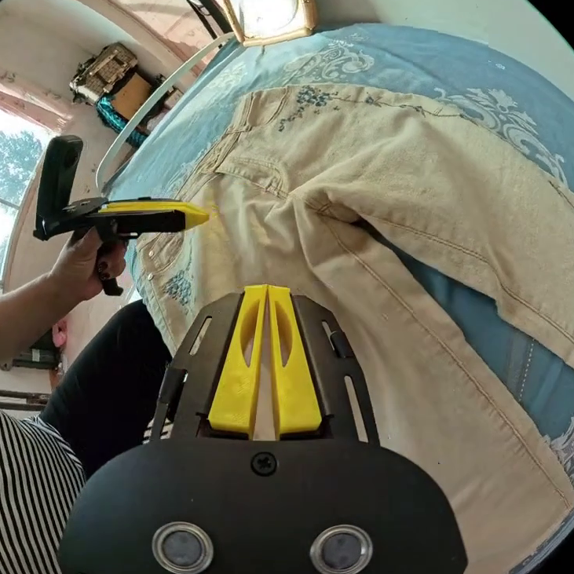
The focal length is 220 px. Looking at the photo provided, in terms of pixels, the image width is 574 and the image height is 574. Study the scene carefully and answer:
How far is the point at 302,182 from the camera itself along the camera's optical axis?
0.783ft

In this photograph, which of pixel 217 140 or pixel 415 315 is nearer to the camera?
pixel 415 315

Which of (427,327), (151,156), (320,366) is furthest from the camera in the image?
(151,156)

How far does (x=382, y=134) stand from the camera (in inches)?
8.29

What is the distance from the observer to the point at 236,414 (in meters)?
0.059

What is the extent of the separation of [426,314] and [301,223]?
13.6 centimetres

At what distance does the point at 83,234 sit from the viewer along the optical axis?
15.3 cm

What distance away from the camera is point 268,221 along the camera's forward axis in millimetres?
238

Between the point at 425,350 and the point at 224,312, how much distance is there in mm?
147

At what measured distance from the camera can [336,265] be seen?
0.650ft

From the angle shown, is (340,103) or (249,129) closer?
(340,103)

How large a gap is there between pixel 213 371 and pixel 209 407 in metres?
0.014

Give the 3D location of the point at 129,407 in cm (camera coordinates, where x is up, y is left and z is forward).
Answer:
(-19.0, 24.4, 25.6)

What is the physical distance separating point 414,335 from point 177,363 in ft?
0.538

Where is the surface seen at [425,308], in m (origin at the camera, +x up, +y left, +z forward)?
(-0.016, -0.114, 0.161)

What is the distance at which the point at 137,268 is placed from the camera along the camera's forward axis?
0.337 m

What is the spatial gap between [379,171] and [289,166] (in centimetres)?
12.1

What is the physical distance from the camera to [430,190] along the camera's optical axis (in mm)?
154

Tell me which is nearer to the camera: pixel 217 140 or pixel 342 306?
pixel 342 306

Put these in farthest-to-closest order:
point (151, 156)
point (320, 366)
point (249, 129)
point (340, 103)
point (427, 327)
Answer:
1. point (151, 156)
2. point (249, 129)
3. point (340, 103)
4. point (427, 327)
5. point (320, 366)

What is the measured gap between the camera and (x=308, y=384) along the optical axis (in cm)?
7.0

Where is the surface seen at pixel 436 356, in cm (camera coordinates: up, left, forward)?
(-5.1, -11.4, 14.1)

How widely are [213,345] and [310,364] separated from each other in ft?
0.123
